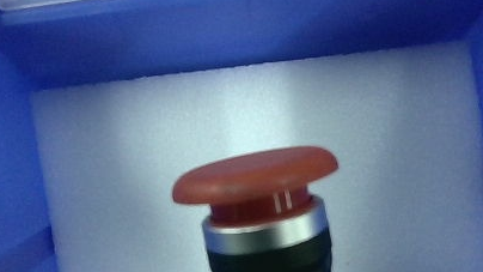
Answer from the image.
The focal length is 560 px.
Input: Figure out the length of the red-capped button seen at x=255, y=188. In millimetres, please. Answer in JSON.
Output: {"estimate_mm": 38}
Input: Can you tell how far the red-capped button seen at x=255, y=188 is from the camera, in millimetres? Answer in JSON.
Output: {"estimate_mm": 129}
